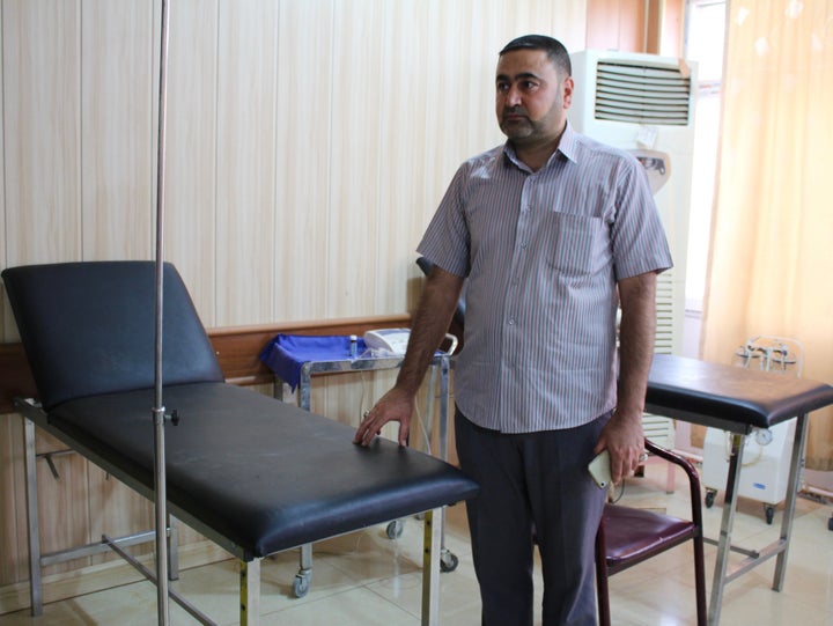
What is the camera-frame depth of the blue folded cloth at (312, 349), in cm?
278.3
